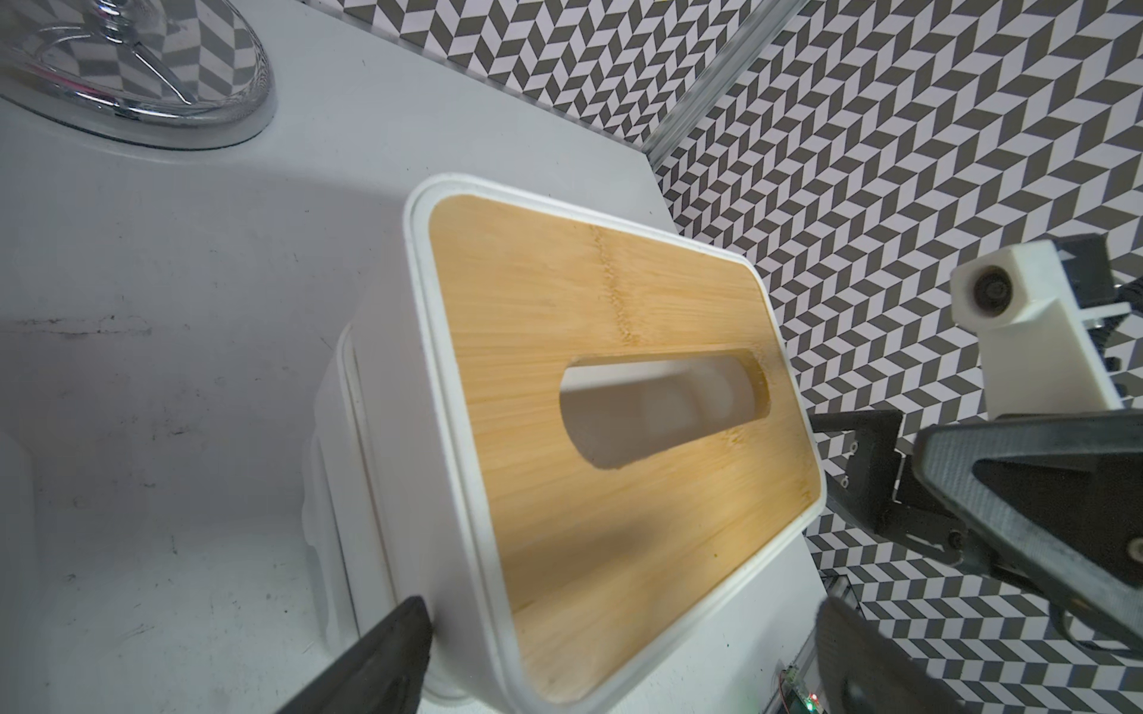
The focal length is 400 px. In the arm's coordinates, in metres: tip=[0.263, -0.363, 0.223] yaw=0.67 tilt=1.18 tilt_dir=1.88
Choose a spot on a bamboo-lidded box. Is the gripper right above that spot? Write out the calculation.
Bamboo-lidded box: at (609, 544)
Going straight down, the gripper lands at: (594, 600)
Gap right in the picture ≈ 0.005 m
Gap up in the picture ≈ 0.013 m
Picture right, in the arm's axes = (cos(yaw), sin(yaw)) = (cos(0.67), sin(0.67)) = (0.784, 0.621)
Picture up, in the arm's axes = (-sin(yaw), cos(yaw)) = (-0.621, 0.784)
Move = gap right · picture right + gap up · picture up = 0.005 · (0.784, 0.621) + 0.013 · (-0.621, 0.784) = (-0.004, 0.013) m
Target = tip + move = (0.263, -0.363) + (-0.004, 0.013) = (0.259, -0.350) m
Length of the move = √((-0.004)² + 0.013²) = 0.014 m
Lined up (within 0.02 m)? 0.014 < 0.02, so yes
